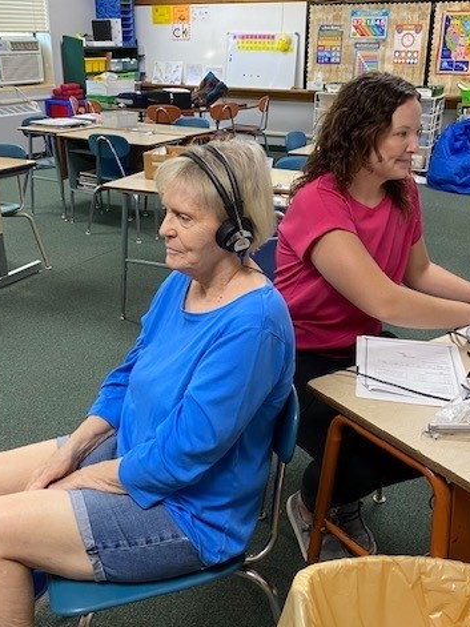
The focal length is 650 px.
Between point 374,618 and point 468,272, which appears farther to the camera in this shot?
point 468,272

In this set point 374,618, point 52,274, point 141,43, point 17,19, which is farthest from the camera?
point 141,43

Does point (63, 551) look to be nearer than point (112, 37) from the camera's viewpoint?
Yes

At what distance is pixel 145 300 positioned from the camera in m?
3.79

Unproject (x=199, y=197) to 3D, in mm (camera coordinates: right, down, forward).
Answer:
(-69, -222, 1235)

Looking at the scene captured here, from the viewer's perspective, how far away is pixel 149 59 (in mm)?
8787

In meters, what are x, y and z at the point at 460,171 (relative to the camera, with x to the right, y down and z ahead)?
(2.21, -1.40, 6.41)

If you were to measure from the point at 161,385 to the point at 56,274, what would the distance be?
10.1ft

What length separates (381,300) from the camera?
5.12 feet

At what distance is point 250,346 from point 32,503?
507 mm

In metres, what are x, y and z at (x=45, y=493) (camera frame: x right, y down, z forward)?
(-0.36, 0.34, 1.24)

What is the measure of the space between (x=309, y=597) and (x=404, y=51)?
725cm

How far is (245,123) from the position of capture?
28.0 feet

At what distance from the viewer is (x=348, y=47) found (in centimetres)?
750

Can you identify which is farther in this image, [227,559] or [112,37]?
[112,37]

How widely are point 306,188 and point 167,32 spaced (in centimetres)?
774

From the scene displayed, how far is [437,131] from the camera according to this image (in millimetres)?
7114

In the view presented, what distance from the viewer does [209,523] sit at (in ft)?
4.05

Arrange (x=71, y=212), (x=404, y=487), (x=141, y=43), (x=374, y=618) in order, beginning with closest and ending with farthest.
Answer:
1. (x=374, y=618)
2. (x=404, y=487)
3. (x=71, y=212)
4. (x=141, y=43)

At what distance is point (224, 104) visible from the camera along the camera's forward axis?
22.2ft

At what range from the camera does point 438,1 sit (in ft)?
22.6

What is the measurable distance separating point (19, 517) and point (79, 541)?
0.12 meters

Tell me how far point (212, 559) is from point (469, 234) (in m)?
4.42
